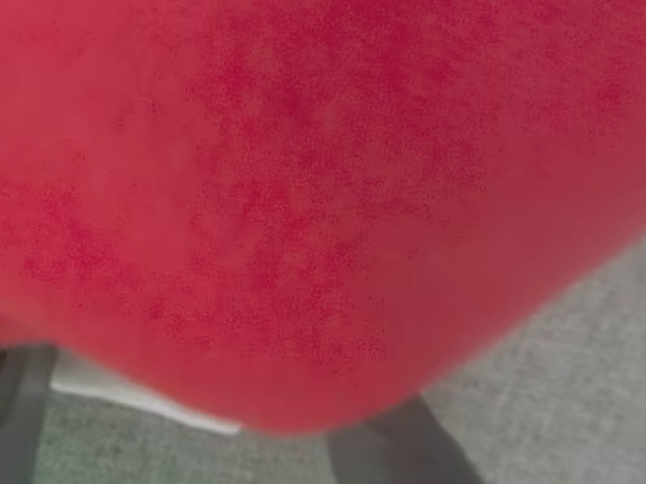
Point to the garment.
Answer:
(231, 88)

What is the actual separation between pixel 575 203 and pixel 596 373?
0.092 feet

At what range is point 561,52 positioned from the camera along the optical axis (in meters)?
0.08

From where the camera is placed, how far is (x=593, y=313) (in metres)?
0.09

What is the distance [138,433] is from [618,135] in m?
0.07

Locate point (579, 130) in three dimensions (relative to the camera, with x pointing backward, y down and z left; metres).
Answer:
(-0.079, -0.012, -0.028)

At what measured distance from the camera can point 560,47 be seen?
0.251ft

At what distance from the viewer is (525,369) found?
9.5cm

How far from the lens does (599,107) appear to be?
0.259ft

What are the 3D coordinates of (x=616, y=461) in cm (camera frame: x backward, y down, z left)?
(-10.2, 3.1, -4.1)

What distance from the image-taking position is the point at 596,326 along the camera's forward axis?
9.5 centimetres

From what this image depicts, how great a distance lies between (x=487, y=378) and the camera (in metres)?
0.10

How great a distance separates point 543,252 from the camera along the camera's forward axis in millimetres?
83

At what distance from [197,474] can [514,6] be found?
67 mm

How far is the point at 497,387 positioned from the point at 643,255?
0.98 inches
